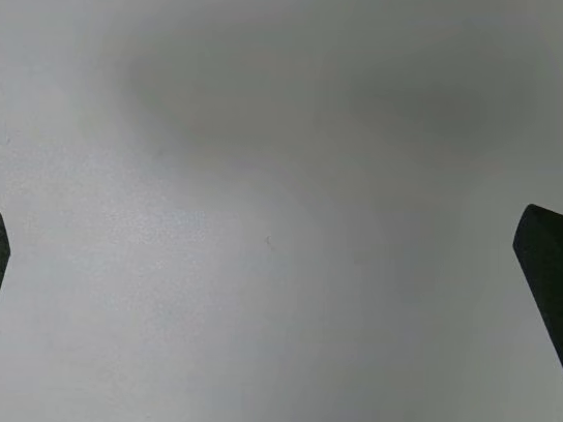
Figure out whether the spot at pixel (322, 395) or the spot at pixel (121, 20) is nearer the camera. The spot at pixel (121, 20)
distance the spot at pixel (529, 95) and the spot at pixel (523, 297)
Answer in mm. 64 mm
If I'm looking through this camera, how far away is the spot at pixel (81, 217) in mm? 208 mm
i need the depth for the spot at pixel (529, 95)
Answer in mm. 214 mm
